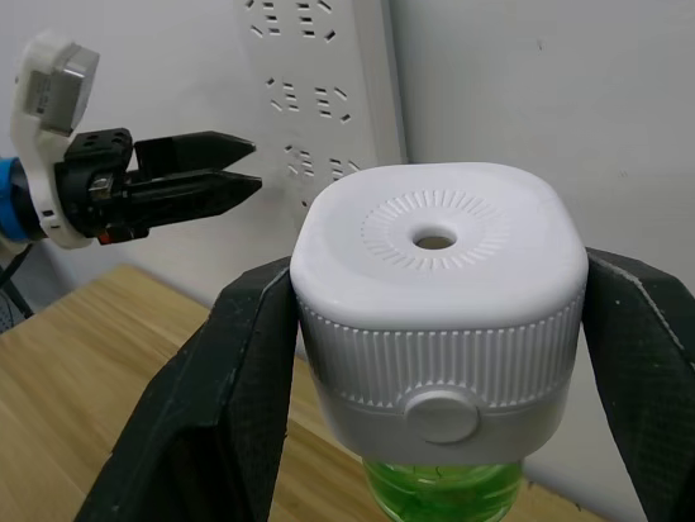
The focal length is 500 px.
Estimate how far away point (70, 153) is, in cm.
28.4
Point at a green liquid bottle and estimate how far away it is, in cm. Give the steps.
Location: (438, 494)
Endpoints: (373, 490), (516, 494)
Size in the image = √((516 - 373)² + (494 - 490)²) = 143 px
True size ≈ 3.1 cm
Distance = focal length × true size / size in the image = 500 × 3.1 / 143 = 10.8 cm
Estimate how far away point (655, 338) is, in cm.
7.0
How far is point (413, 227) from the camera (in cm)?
10.2
